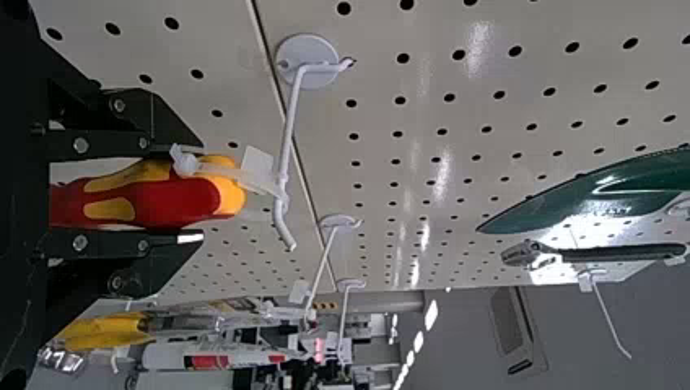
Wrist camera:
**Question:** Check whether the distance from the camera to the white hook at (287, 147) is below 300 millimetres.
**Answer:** yep

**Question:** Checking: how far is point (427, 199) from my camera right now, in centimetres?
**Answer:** about 30.2 centimetres

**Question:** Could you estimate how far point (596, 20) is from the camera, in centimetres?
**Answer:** about 17.0 centimetres

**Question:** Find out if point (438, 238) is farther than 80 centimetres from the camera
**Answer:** nope

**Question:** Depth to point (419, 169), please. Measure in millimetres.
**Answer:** about 266 millimetres

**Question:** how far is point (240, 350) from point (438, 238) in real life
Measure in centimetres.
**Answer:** about 29.4 centimetres

